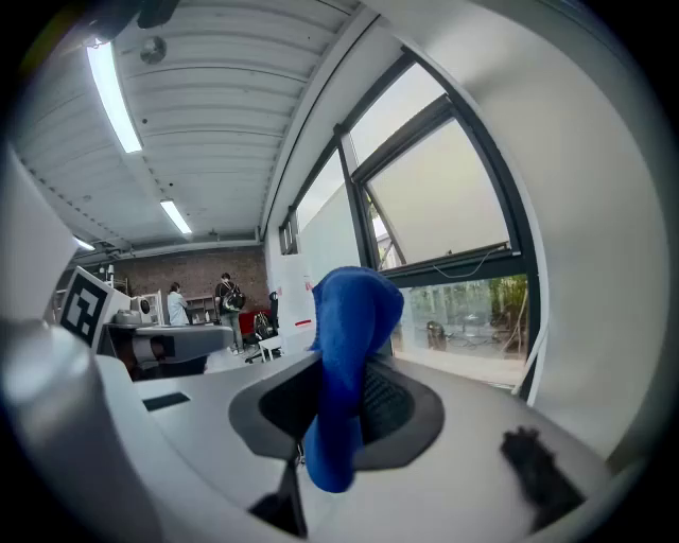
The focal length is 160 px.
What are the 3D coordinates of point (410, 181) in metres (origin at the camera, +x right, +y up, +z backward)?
(0.461, 0.618, -0.962)

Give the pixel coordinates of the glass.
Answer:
(440,202)

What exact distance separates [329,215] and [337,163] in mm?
561

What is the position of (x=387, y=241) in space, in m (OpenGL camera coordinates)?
(0.365, 0.251, -1.252)

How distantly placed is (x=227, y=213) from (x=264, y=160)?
1.53 meters

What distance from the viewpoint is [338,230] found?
5.124 feet

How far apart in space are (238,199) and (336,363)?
3232 millimetres

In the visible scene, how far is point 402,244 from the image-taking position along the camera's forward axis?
3.850 ft

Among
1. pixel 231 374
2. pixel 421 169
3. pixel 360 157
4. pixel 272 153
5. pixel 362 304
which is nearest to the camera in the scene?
pixel 231 374

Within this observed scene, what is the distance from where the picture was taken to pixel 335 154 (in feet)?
4.89

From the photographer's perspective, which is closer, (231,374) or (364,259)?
(231,374)

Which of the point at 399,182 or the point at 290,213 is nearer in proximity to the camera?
the point at 399,182

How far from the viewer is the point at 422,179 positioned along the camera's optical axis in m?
0.89

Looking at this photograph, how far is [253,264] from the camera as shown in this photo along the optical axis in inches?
146.81

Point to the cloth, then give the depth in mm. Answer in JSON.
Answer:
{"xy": [348, 366], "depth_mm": 84}

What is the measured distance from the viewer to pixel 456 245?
85.3cm

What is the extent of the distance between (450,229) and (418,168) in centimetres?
45.0

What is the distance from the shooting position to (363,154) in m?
1.20

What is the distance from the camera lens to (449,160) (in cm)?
71.8
